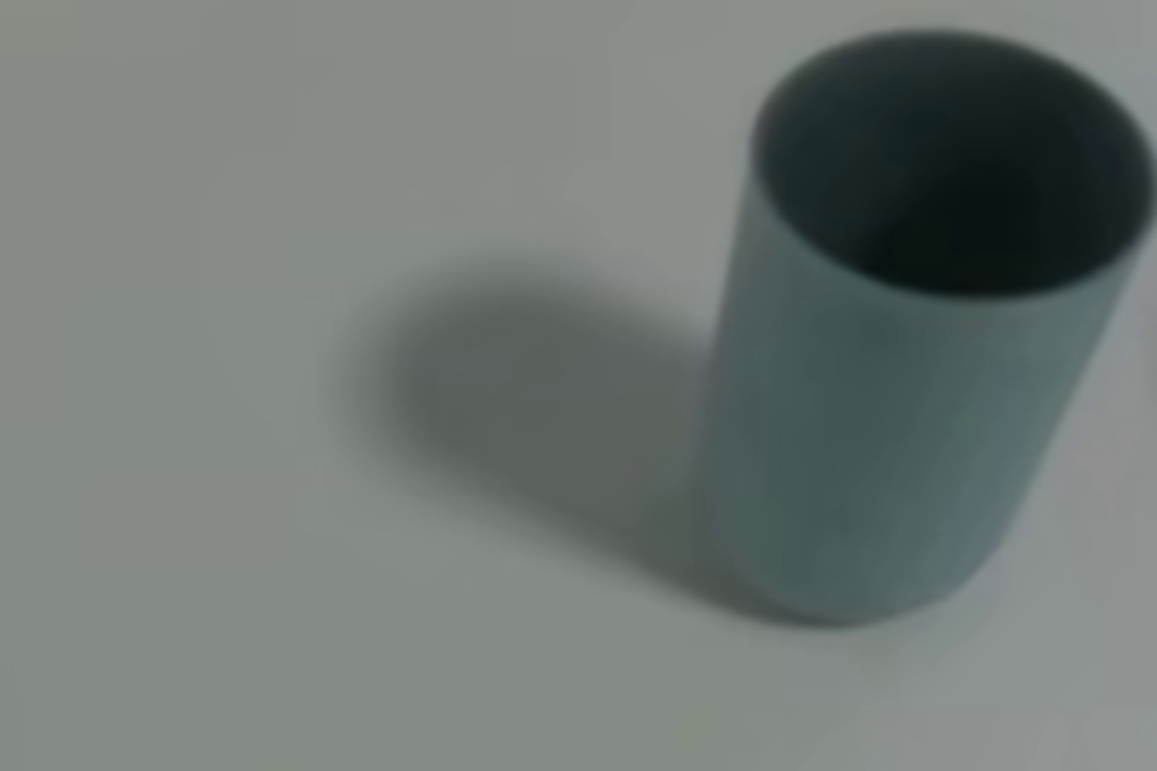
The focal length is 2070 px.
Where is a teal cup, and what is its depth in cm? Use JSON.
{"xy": [950, 209], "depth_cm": 39.0}
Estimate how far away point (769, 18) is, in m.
0.533
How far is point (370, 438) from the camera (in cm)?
45.0
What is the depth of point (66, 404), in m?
0.457
